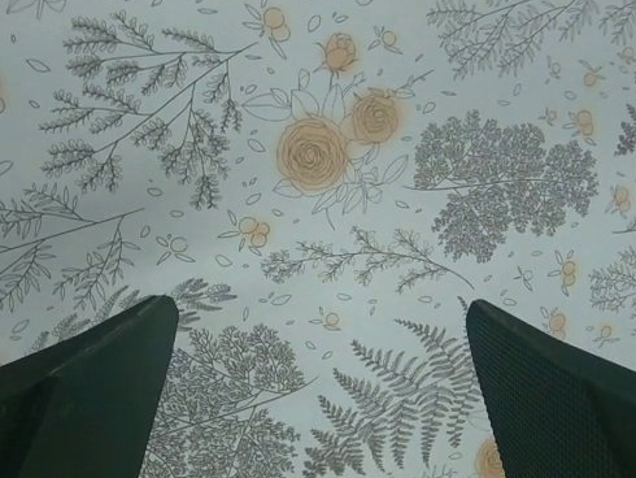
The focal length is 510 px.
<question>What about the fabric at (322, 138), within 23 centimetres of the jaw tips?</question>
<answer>yes</answer>
